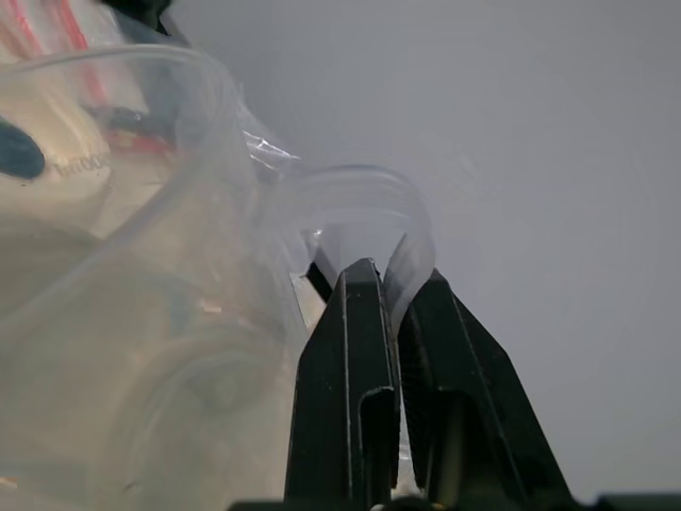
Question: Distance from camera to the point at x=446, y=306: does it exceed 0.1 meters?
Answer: no

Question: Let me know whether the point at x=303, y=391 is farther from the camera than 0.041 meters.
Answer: yes

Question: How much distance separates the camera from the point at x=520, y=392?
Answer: Looks like 0.066 meters.

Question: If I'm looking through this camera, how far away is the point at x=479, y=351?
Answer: It's roughly 0.065 meters from the lens.

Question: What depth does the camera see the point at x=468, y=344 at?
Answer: 0.066 meters, roughly.

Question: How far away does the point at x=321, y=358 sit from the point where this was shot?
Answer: Somewhere near 0.064 meters.

